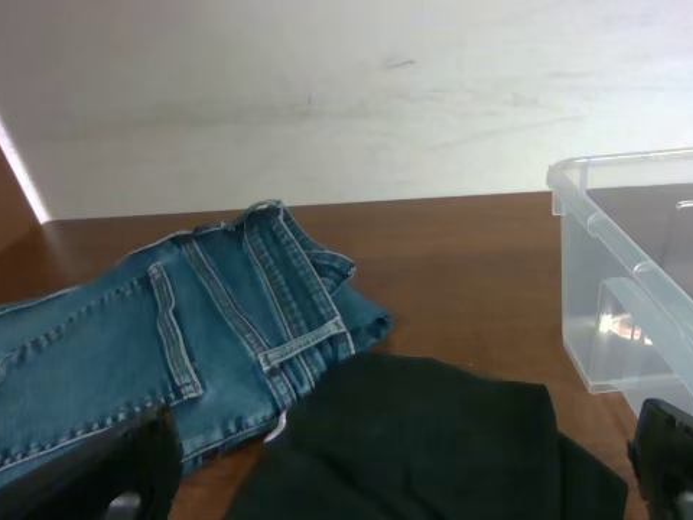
Question: I'm the arm. In my wrist camera, how far is the black garment @ <425, 442> above or below where I'm pointing in m? A rough figure will do. Reply in plain English.
Answer: Moving 0.12 m down aligns it.

Question: How far ahead of your fingertips is the black garment @ <425, 442>, counting only the way the gripper faces in m? A rough figure will do. Reply in plain English.
Answer: 0.11 m or so.

